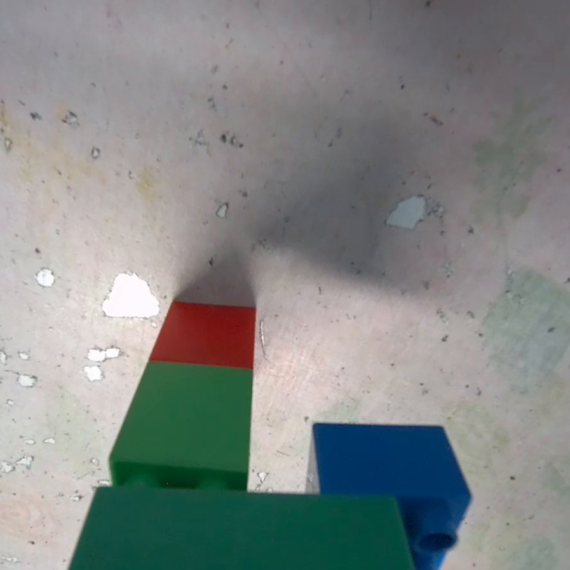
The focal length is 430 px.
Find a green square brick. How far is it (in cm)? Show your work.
Location: (188, 423)
Opposite edges: (123, 423), (250, 428)
Size in pixels = √((250 − 123)² + (428 − 423)²) = 127 px
Physical size ≈ 3.1 cm
Depth = focal length × physical size / size in pixels = 430 × 3.1 / 127 = 10.5 cm
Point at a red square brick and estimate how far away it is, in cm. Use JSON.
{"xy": [206, 332], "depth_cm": 14.3}
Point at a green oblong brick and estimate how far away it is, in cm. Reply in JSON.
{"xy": [243, 534], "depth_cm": 7.5}
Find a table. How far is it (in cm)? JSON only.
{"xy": [475, 152], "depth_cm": 13.0}
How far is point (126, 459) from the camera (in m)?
0.095
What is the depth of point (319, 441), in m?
0.099
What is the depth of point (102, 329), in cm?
16.8
